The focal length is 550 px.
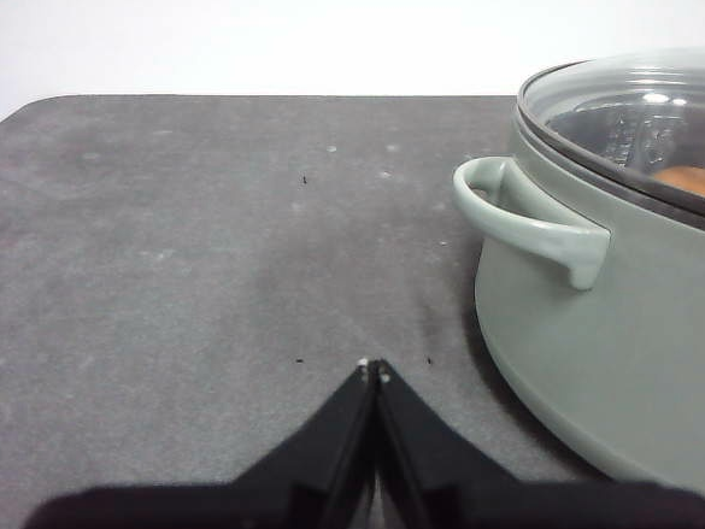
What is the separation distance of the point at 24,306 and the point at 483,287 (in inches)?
10.87

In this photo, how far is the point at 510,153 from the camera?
247 millimetres

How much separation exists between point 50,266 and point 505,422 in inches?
12.33

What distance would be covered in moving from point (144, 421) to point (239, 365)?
0.178ft

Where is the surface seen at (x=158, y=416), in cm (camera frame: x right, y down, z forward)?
(-9.4, 7.4, 27.1)

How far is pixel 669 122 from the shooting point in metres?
0.323

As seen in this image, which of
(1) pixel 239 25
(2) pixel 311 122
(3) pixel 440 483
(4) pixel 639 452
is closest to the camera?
(3) pixel 440 483

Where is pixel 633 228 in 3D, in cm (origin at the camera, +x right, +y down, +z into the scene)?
(9.2, -1.2, 17.7)

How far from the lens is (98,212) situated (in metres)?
0.450

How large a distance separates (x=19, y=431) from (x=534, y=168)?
261 mm

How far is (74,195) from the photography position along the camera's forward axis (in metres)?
0.475

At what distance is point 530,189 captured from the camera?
21.6cm

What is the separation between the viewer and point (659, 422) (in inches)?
7.52

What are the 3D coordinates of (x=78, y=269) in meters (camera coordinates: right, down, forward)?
(-0.185, 0.003, 0.380)

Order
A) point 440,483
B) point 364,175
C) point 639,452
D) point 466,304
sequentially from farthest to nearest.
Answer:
point 364,175
point 466,304
point 639,452
point 440,483

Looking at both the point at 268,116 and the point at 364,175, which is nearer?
the point at 364,175

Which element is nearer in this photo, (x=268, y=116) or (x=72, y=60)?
(x=268, y=116)

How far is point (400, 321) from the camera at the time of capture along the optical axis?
1.098ft

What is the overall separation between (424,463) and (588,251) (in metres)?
0.128

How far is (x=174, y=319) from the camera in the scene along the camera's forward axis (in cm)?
33.4

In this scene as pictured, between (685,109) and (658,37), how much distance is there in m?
0.518

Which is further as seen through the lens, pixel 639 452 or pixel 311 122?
pixel 311 122

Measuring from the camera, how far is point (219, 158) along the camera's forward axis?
55.0 centimetres
